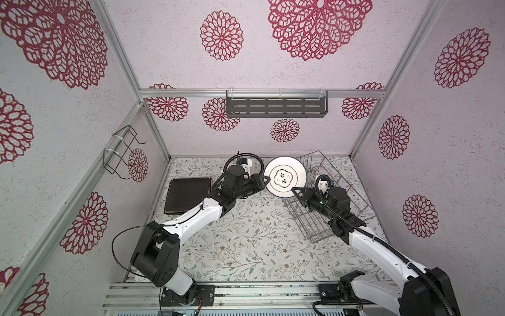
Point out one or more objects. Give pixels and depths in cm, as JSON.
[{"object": "aluminium mounting rail", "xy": [242, 296], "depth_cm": 77.2}]
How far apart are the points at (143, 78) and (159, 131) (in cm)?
29.4
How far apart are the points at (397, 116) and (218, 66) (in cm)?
85.0
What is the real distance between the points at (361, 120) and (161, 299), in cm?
127.5
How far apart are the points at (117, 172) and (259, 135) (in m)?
0.736
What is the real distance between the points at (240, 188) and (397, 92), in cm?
87.5
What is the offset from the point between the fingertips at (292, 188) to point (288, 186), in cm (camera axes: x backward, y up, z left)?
-0.4, 1.2, 1.8
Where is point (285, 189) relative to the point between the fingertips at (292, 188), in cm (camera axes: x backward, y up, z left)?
-0.5, -0.1, 2.9
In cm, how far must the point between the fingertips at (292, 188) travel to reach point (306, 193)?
7.3
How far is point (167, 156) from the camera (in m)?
1.246
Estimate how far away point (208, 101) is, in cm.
99.0
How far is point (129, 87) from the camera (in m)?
0.890
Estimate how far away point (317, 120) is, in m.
1.099
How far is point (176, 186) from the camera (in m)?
1.027
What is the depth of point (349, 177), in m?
1.143
